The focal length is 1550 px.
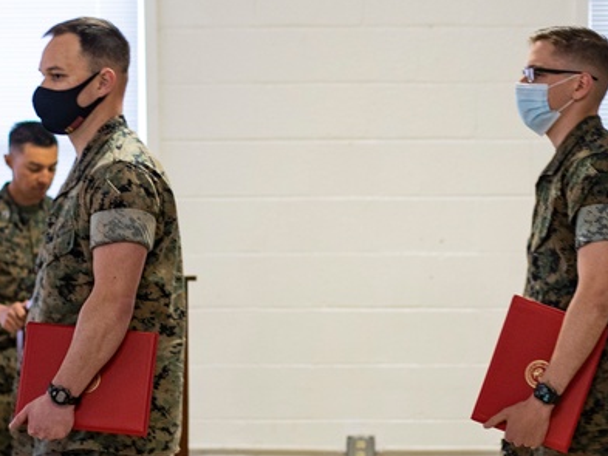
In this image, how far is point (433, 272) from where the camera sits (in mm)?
5709

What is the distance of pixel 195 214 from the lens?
576 cm

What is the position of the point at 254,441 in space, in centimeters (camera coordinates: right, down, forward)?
(-18, 79, 574)

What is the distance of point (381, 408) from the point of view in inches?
225

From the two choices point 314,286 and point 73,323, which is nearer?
point 73,323

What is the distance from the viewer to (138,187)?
327cm

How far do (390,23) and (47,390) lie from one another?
111 inches

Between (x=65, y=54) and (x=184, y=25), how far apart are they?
233 centimetres

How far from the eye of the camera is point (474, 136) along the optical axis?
5694 mm

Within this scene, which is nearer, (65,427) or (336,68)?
(65,427)

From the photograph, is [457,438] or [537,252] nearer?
[537,252]

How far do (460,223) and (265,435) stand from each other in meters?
1.07

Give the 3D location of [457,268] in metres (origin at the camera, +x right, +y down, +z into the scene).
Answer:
(0.56, 0.15, 5.71)

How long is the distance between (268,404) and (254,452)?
19cm

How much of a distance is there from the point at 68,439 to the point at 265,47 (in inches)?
108

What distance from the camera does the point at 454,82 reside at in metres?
5.71

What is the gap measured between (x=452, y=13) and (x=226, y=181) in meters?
1.03

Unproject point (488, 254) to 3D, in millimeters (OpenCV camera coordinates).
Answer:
(678, 97, 5706)

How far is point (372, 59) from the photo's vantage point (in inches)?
225

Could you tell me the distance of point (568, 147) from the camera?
136 inches

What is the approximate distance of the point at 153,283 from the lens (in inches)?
132
